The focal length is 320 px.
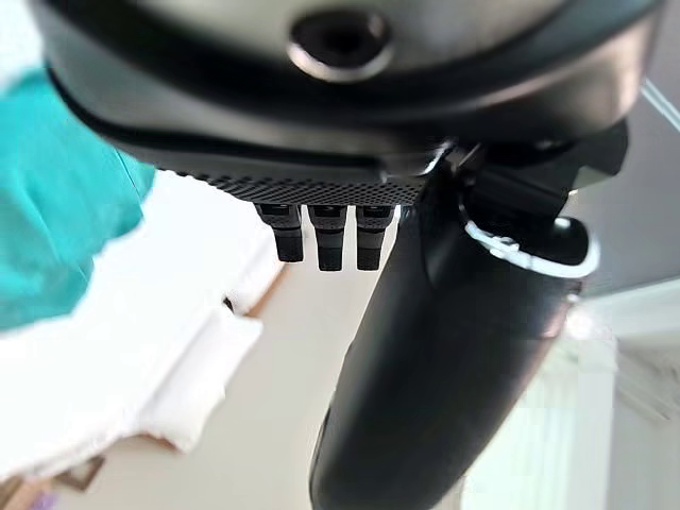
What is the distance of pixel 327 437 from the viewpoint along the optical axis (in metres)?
0.080

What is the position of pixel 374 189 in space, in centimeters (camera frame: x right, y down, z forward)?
(0.5, -2.0, 8.3)

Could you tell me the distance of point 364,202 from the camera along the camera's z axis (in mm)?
92

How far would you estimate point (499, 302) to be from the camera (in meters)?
0.055

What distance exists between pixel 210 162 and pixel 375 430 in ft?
0.210

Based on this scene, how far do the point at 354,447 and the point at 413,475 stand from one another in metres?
0.014

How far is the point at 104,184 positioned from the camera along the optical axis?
278 mm

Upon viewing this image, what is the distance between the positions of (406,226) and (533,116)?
28 mm

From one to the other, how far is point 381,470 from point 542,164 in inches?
2.75

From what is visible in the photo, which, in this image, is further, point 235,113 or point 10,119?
point 10,119

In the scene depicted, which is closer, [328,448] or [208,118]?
[208,118]

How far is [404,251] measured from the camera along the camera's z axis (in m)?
0.063

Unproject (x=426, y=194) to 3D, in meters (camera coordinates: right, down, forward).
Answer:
(0.014, -0.015, 0.064)

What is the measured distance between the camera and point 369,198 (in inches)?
3.51

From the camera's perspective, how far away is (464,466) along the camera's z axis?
69mm

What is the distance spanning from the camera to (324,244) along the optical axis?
0.554 ft

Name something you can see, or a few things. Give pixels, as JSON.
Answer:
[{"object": "teal garment", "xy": [53, 213]}]

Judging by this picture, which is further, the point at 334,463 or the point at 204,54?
the point at 334,463
